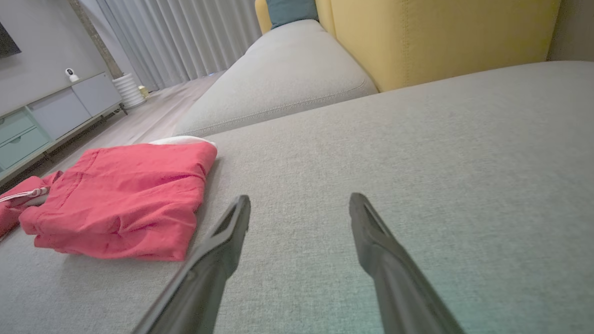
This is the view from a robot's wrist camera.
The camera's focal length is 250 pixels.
Question: I'm trying to tell which is farther from the camera, point (317, 172) or the low cabinet at (36, 122).
Answer: low cabinet at (36, 122)

Question: Does point (291, 66) lie beyond 100 cm of the camera? (Y/N)
Answer: N

Question: Range to point (152, 219)? In cm, please. A rough figure will do. Just the number.
Answer: 19

Question: Tell me how far into the scene point (229, 148) sits, measured from the camera. In cm, please. A rough figure will do. Just the number.
Answer: 34

